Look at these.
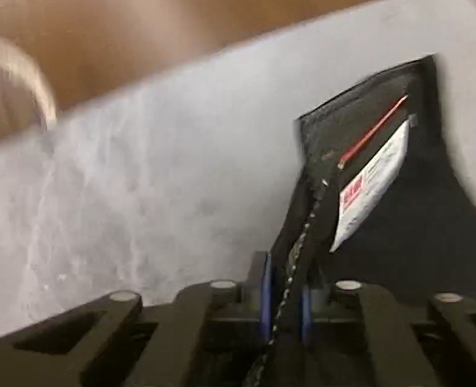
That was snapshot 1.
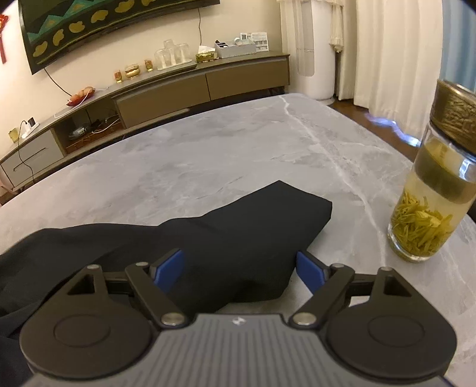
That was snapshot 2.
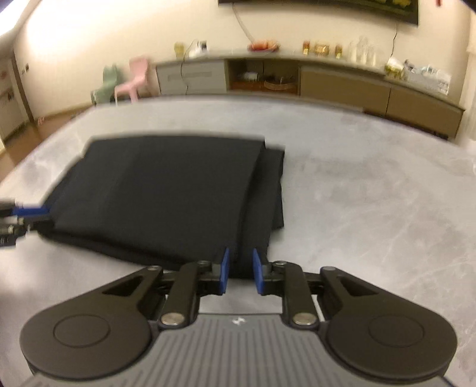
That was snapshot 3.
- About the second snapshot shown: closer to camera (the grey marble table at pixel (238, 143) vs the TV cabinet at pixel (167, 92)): The grey marble table.
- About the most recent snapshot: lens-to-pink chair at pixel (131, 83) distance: 184.2 centimetres.
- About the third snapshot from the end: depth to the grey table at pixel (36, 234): 22.7 centimetres.
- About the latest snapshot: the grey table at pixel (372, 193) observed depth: 24.2 centimetres.
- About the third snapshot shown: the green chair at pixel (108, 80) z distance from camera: 203.5 centimetres.
